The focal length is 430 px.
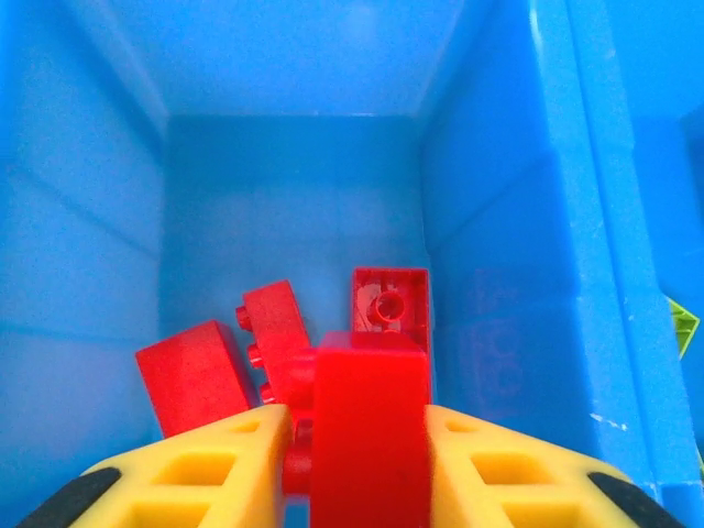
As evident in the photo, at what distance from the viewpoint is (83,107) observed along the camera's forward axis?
136mm

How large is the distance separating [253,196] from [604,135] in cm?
14.9

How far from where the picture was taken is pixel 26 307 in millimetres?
106

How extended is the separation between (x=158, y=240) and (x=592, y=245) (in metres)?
0.173

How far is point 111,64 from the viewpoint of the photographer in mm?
156

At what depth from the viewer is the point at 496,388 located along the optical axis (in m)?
0.141

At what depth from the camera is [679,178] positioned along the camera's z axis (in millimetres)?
231

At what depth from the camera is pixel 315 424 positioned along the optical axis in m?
0.073

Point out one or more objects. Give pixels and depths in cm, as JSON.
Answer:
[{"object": "red brick", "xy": [369, 384], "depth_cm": 7.3}, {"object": "red-filled bin", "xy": [484, 220], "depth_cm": 14.7}]

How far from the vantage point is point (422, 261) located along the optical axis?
0.684 ft

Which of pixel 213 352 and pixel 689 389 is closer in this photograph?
pixel 213 352

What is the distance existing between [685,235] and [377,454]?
23.5cm

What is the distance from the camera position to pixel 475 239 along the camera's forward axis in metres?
0.155

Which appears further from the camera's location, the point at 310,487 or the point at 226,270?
the point at 226,270

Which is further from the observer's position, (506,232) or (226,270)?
(226,270)

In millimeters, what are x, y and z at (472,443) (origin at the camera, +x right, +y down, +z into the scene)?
(21, 30, 72)

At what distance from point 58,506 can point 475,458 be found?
5.9 centimetres

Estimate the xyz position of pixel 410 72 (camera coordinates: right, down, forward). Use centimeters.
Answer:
(2.8, -8.5, 18.9)
